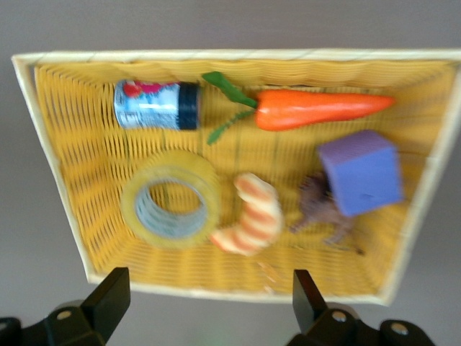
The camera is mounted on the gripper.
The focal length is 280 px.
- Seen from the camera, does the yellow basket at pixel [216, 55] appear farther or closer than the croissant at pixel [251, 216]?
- Closer.
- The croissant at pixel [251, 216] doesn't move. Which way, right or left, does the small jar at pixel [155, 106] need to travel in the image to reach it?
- Right.
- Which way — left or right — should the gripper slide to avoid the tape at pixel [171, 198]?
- Right.
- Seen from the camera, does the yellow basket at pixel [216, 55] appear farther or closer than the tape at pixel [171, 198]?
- Closer.
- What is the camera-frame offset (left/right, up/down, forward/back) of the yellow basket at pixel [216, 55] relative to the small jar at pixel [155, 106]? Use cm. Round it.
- 6cm right, 3cm up, 4cm back.
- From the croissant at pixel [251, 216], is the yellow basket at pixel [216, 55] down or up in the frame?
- Up.
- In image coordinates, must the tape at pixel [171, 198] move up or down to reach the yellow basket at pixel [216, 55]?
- Up.
